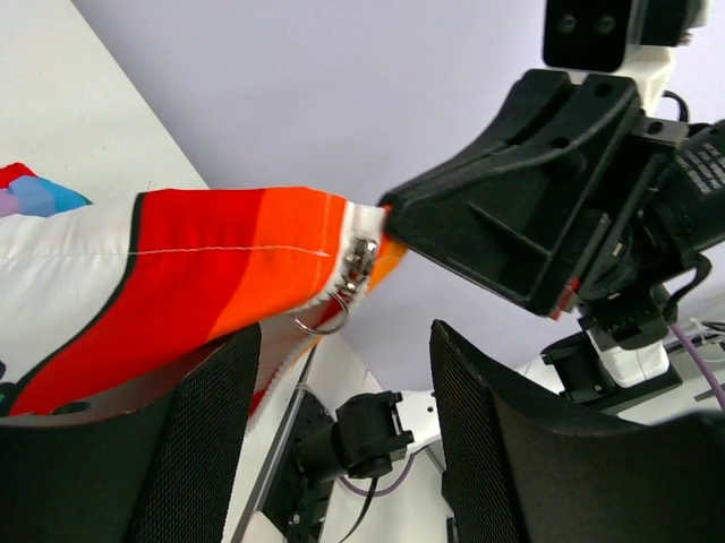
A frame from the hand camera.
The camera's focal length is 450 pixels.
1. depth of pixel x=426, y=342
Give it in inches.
Depth: 31.7 in.
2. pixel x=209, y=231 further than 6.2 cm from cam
yes
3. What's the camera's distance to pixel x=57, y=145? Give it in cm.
Looks like 45.5 cm.
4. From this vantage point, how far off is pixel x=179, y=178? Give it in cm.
61.8 cm from the camera.
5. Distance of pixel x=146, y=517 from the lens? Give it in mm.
Estimated at 74 mm.
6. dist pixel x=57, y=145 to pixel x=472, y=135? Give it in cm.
My estimate is 51.2 cm.
